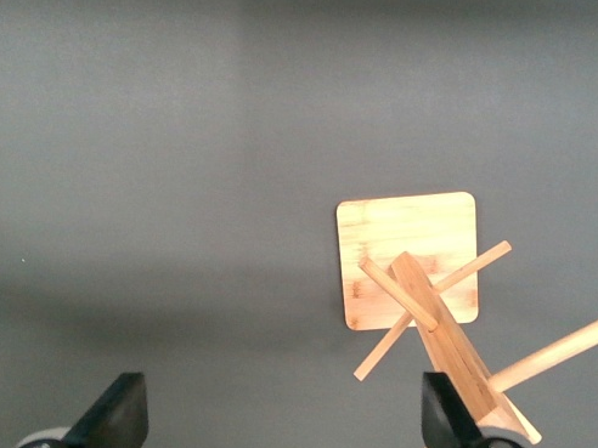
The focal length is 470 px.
is the wooden peg rack at (429, 294) further away than 90 cm from cam
1. Yes
2. No
Answer:
2
If I drew a straight line from the wooden peg rack at (429, 294) to the spot at (564, 225), how long would it be?
1. 49 cm
2. 26 cm
Answer:
2
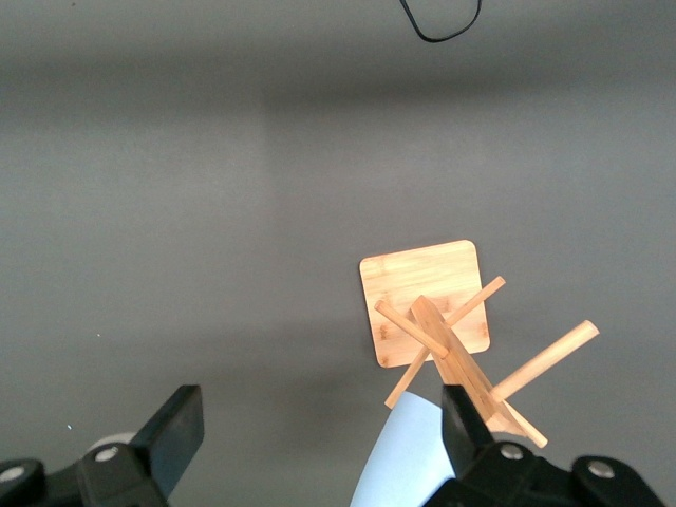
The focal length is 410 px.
is the cup at (408, 458) further away than 20 cm from cam
1. No
2. Yes
Answer:
2
If I drew a straight line from the cup at (408, 458) to the rack at (432, 317), how long would it be?
1. 39 cm
2. 22 cm
Answer:
2
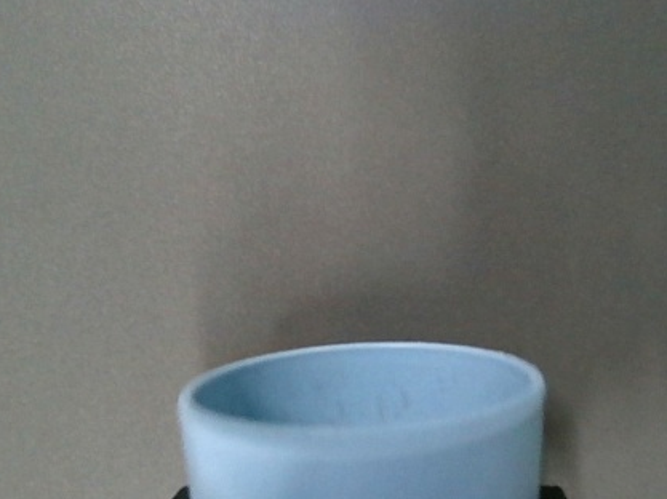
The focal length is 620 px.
is the spot at (239, 429) further away than 8.8 cm from cam
1. No
2. Yes
Answer:
2
If I drew a straight line from the spot at (496, 83) to the spot at (96, 407), how long would it be?
1. 28 cm
2. 15 cm
Answer:
2
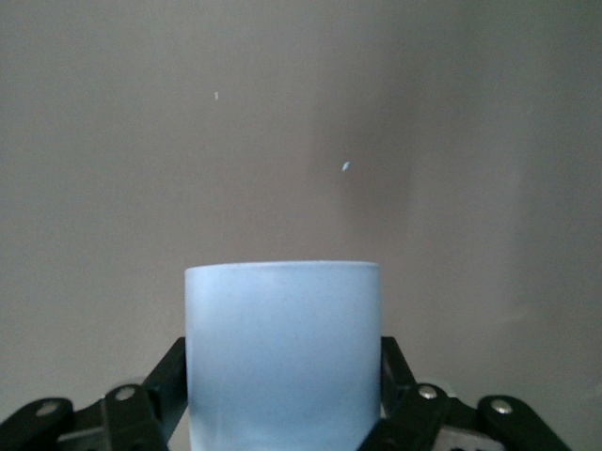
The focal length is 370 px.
is the spot at (83, 180) further away than 80 cm from cam
1. Yes
2. No
Answer:
2
If I drew a straight line from the cup at (281, 352) to the spot at (448, 337), how long would it be?
1. 37 cm
2. 65 cm
Answer:
1
